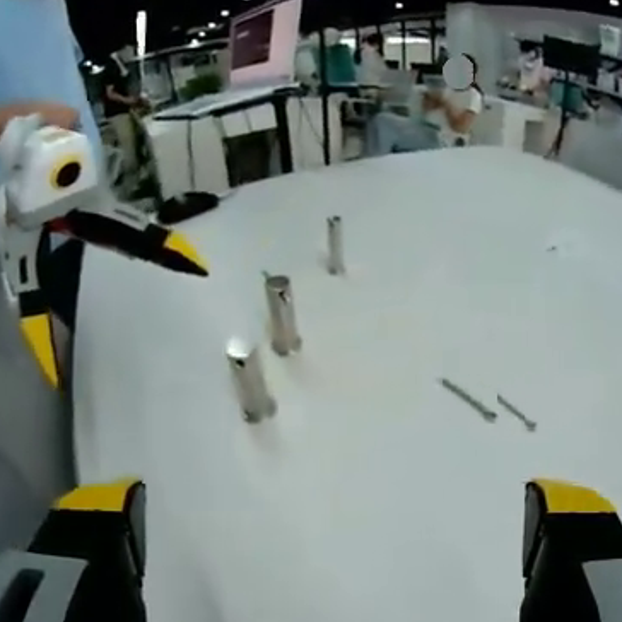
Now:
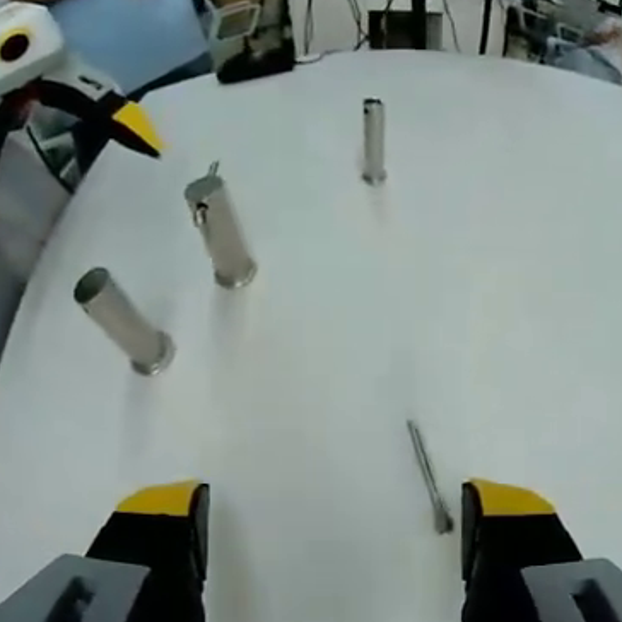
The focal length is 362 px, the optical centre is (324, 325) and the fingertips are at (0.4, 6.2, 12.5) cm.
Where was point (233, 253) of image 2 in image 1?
[293, 328]
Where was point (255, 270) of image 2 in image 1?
[301, 342]
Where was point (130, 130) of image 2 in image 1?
[181, 255]
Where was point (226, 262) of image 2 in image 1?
[289, 338]
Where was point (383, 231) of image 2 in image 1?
[366, 297]
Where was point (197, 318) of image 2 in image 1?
[278, 378]
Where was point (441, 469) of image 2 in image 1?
[478, 397]
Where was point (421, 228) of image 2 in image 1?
[384, 290]
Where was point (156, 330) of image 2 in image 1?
[260, 388]
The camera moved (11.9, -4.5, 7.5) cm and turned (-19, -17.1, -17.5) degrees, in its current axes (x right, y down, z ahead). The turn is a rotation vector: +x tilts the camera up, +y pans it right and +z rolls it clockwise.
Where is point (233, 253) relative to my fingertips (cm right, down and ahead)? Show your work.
In image 1: (293, 328)
Lens distortion: small
Without the rotation = (293, 328) rotated by (19, 17.1, 17.5) degrees = (423, 211)
Parallax in x = 423 - 233 = 190 px
Pixels from centre = 423 - 324 = 99 px
Depth = (focal length · move right - pixels from centre · move ahead) / parallax = (362 · 11.9 - 99 · 7.5) / 190 = (4307.8 - 742.5) / 190 = 3565.3 / 190 = 18.8 cm
Right of the camera ≈ -4.9 cm
Down from the camera ≈ -3.9 cm
Offset = (right, down, depth) - fingertips = (-4.9, -3.9, 18.8) - (0.4, 6.2, 12.5) = (-5.3, -10.1, 6.3) cm
Between the fingers? no
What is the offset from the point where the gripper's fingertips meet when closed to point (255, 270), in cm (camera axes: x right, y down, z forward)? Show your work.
In image 1: (301, 342)
Lens distortion: small
Without the rotation = (301, 342) rotated by (19, 17.1, 17.5) degrees = (426, 228)
Parallax in x = 426 - 255 = 171 px
Pixels from centre = 426 - 324 = 102 px
Depth = (focal length · move right - pixels from centre · move ahead) / parallax = (362 · 11.9 - 102 · 7.5) / 171 = (4307.8 - 765) / 171 = 3542.8 / 171 = 20.7 cm
Right of the camera = (x - centre x) · depth / focal length = (255 - 324) · 20.7 / 362 = -3.9 cm
Down from the camera = (y - centre y) · depth / focal length = (270 - 325) · 20.7 / 362 = -3.1 cm
Offset = (right, down, depth) - fingertips = (-3.9, -3.1, 20.7) - (0.4, 6.2, 12.5) = (-4.3, -9.3, 8.2) cm
Between the fingers? no
